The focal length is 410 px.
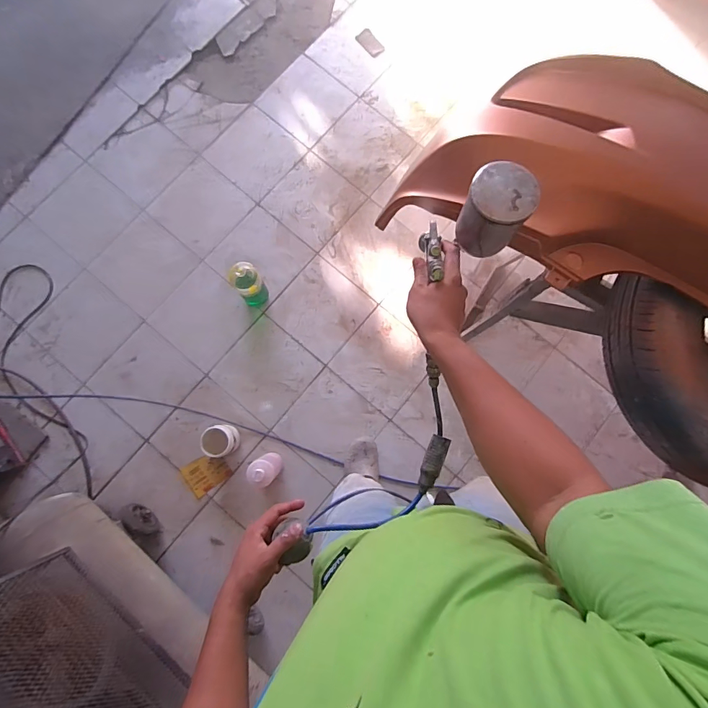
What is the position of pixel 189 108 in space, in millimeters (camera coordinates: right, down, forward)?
(-705, -1050, 1739)

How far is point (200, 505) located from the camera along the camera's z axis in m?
1.432

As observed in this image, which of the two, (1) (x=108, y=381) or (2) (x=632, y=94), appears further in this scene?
(1) (x=108, y=381)

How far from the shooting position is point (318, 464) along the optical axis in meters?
1.451

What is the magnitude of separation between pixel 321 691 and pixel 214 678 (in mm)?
300

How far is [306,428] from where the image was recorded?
1.482m

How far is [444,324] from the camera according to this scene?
50.5 cm

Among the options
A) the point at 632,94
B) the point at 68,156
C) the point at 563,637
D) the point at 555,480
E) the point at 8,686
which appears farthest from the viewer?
the point at 68,156

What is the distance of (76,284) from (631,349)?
5.850 feet

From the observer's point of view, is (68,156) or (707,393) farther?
(68,156)

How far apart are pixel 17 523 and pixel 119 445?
45.2 cm

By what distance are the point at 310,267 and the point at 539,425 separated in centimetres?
128.6

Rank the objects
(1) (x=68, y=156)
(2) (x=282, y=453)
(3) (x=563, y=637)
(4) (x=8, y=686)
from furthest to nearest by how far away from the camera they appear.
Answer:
(1) (x=68, y=156) → (2) (x=282, y=453) → (4) (x=8, y=686) → (3) (x=563, y=637)

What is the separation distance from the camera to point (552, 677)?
206mm

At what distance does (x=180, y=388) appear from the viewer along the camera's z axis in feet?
4.881

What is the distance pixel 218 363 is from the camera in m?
1.514

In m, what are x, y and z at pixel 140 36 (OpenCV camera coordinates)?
(-0.957, -1.427, 1.826)

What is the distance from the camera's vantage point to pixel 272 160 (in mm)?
1689

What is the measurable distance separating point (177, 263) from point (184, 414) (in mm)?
578

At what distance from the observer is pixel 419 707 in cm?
22.2

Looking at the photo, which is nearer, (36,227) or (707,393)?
(707,393)

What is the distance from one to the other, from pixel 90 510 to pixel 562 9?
2.804m

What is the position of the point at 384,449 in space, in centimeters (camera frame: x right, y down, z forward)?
(11.1, 34.7, 147.7)
